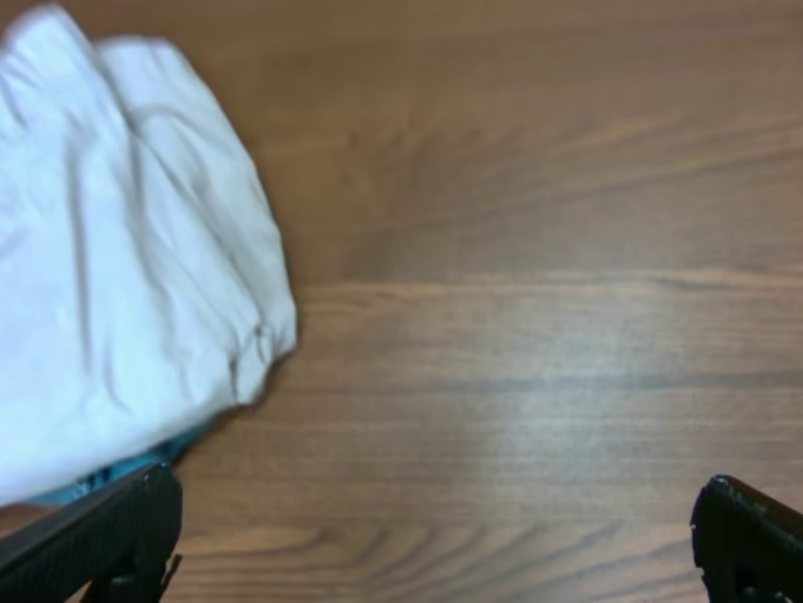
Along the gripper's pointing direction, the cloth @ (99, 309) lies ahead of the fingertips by nineteen centimetres.
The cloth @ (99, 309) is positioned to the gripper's left.
